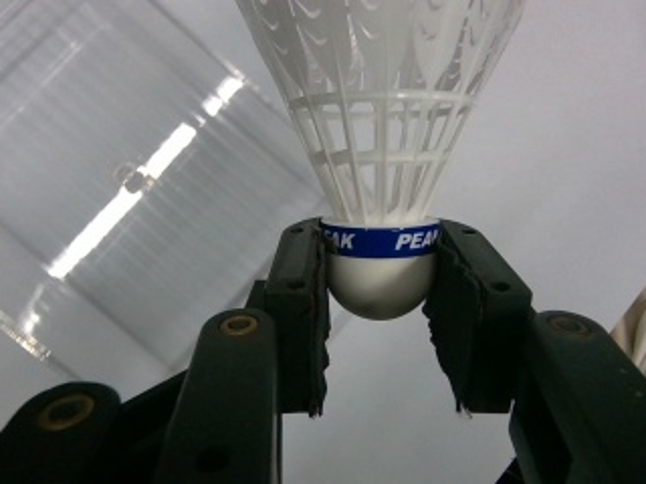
lens-to-spot at (616, 101) distance (centimetres): 31.0
the spot at (140, 138) camera distance (centimetres): 28.0
straight-line distance the spot at (67, 372) to the spot at (616, 101) (centimetres): 41.5
the spot at (110, 243) → the spot at (564, 130) length (centimetres): 31.7
